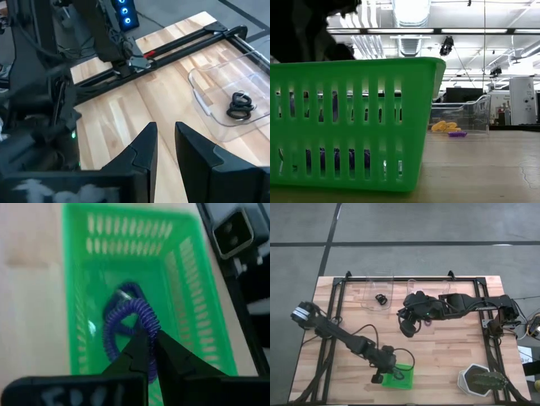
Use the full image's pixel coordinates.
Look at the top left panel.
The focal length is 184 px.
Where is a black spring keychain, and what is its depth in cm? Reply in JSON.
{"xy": [240, 106], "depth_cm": 45.7}
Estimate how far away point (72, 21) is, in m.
2.317
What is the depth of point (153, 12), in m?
2.400
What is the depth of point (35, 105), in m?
0.214
